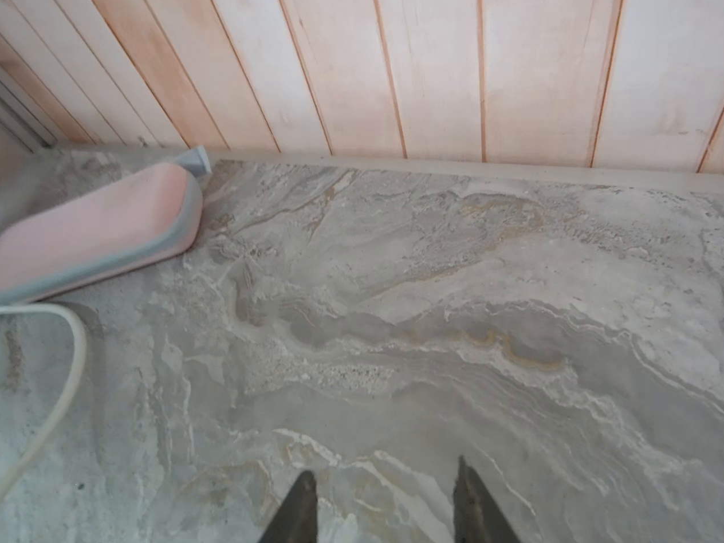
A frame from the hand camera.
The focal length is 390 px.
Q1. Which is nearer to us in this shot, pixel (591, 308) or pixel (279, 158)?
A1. pixel (591, 308)

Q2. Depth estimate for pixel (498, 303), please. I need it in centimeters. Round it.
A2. 21

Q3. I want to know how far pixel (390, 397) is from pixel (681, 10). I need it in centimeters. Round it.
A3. 24

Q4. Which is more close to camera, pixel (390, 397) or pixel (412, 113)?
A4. pixel (390, 397)

